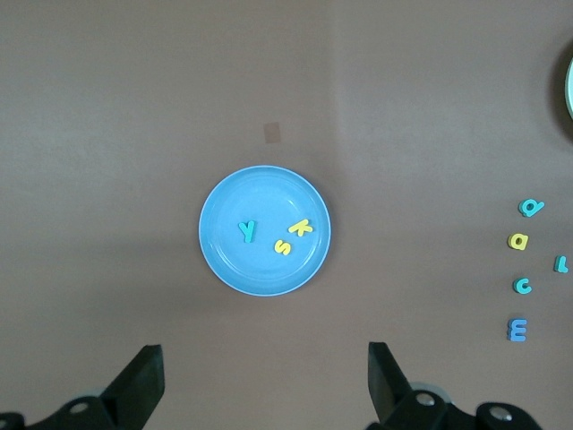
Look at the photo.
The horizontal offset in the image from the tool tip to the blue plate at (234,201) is 7.4 centimeters left.
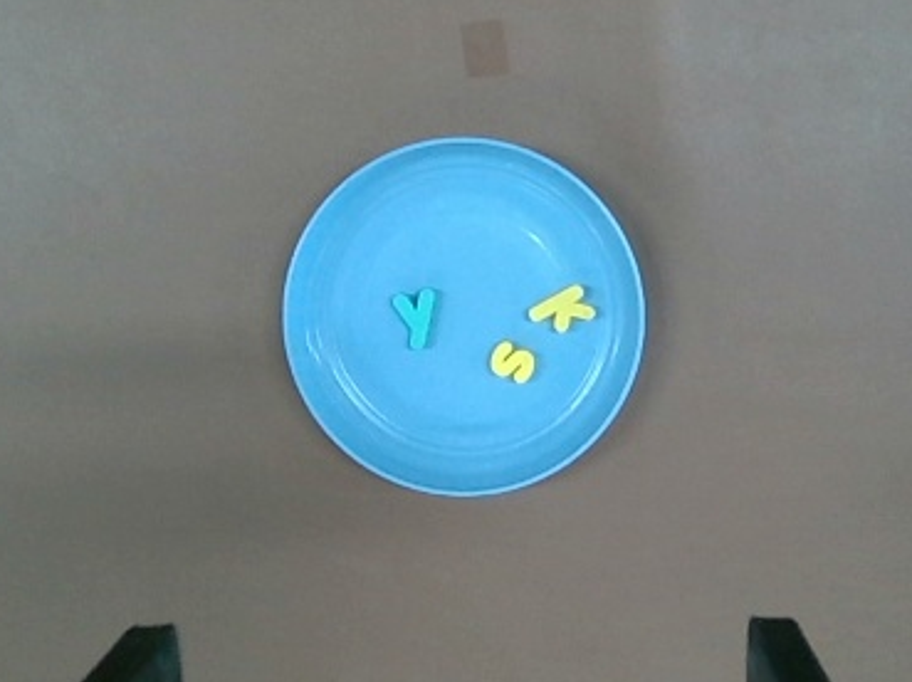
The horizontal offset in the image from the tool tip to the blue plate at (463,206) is 2.7 centimeters left.
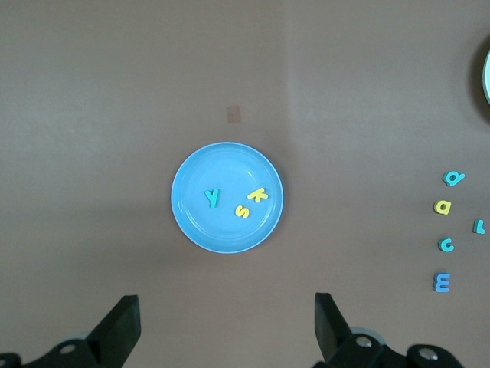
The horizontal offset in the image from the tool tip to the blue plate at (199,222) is 7.8 centimeters left.
